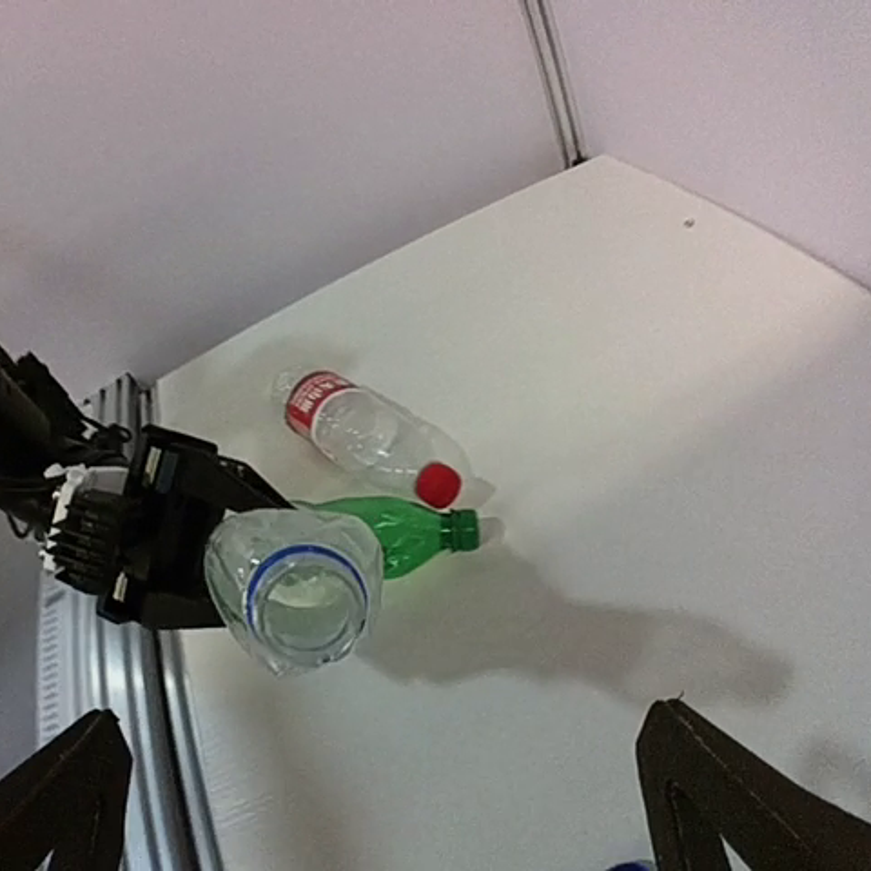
Q: Select right or left: which side of the red cap at pixel (436, 485) is the gripper on in the image?
(1) right (2) left
A: 2
Q: If the gripper travels 10 centimeters the way it's pointing, do its fingertips pass the point level with the green bottle?
(1) Yes (2) No
A: 2
Q: what side of the green bottle is the gripper on, horizontally speaking, in this image?
(1) right (2) left
A: 2
